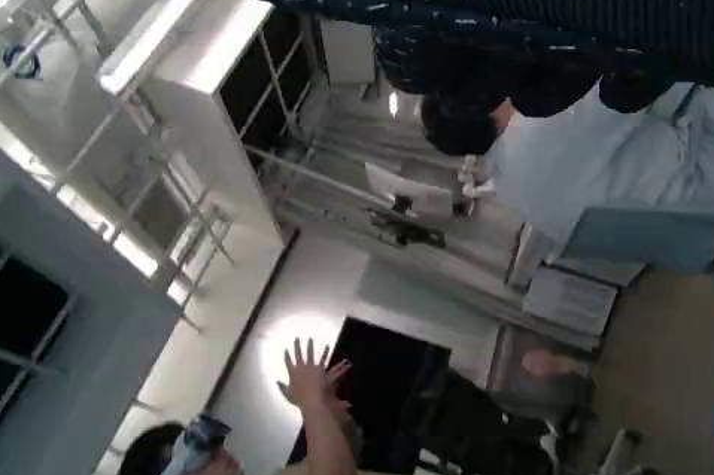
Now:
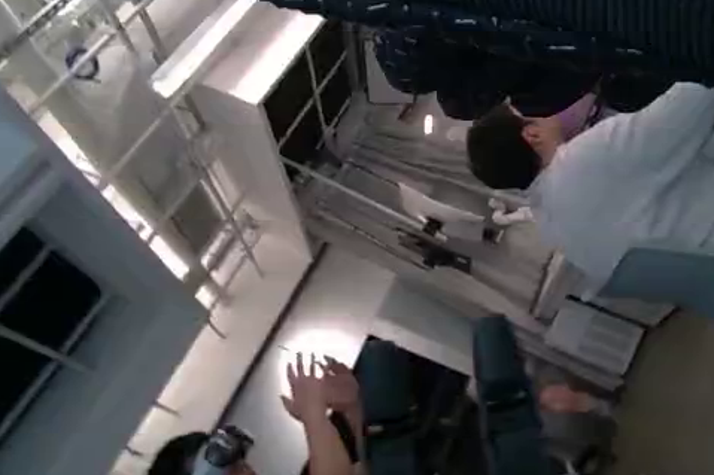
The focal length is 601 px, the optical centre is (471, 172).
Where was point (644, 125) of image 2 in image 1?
hidden
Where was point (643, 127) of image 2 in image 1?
hidden
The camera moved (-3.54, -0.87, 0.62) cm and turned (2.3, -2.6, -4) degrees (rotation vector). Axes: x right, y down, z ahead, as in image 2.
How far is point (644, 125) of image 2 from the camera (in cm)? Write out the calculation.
Match in image 1: hidden, so can't triangulate
Depth ≈ 128.4 cm
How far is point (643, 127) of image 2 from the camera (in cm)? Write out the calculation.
Match in image 1: hidden, so can't triangulate
Depth ≈ 128.5 cm
